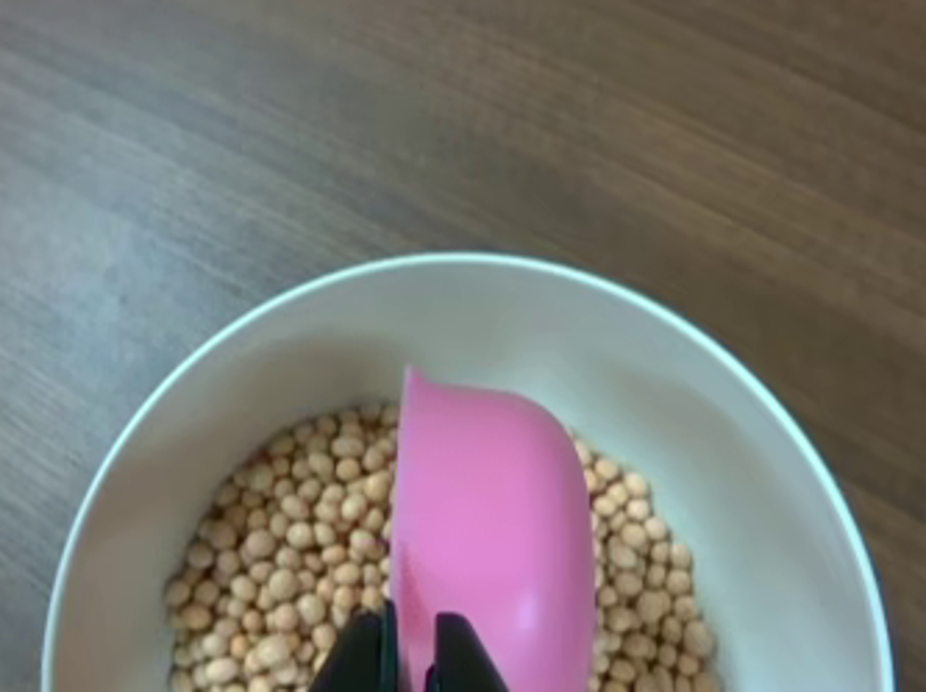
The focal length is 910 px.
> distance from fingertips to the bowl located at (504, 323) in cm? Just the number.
13.6
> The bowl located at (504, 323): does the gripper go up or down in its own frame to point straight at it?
down
